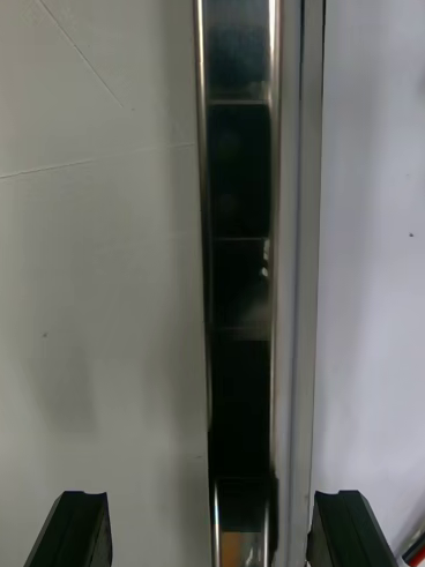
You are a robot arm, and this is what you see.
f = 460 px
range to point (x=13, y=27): 8.8 centimeters
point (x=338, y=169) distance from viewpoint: 9.1 centimeters
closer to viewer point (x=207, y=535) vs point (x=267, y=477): point (x=267, y=477)
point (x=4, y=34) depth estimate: 8.9 centimeters
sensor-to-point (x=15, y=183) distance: 9.7 centimeters
